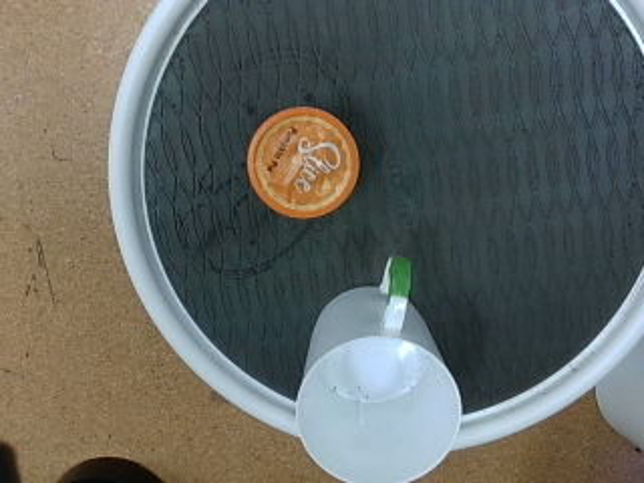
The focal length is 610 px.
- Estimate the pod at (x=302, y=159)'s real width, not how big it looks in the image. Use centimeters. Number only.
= 5.0
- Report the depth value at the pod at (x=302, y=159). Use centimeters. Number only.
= 28.0
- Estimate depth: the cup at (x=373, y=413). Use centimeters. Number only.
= 33.3
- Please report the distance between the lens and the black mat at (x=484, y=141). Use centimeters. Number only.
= 31.8
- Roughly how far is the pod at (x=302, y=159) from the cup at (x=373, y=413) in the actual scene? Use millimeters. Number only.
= 145
